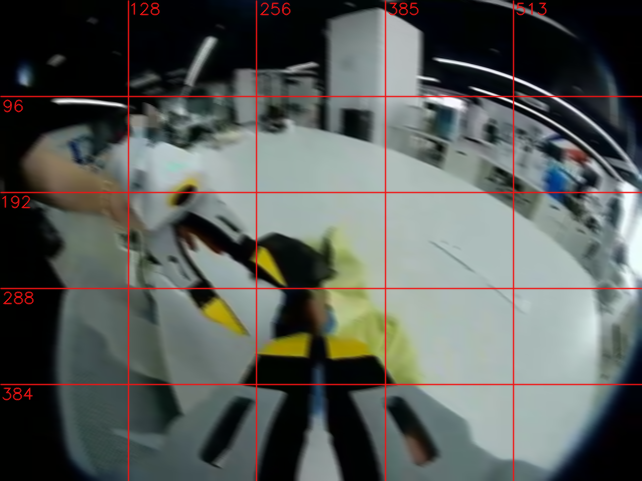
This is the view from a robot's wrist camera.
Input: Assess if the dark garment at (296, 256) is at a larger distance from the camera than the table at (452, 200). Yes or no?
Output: no
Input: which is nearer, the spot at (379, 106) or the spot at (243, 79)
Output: the spot at (379, 106)
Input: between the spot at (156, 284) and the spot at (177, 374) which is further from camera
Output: the spot at (156, 284)
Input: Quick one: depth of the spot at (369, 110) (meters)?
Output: 2.36 m
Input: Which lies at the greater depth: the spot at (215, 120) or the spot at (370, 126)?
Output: the spot at (215, 120)
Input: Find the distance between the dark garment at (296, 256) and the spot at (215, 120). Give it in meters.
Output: 6.00 m
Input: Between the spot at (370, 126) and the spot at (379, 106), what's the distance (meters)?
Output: 0.33 m
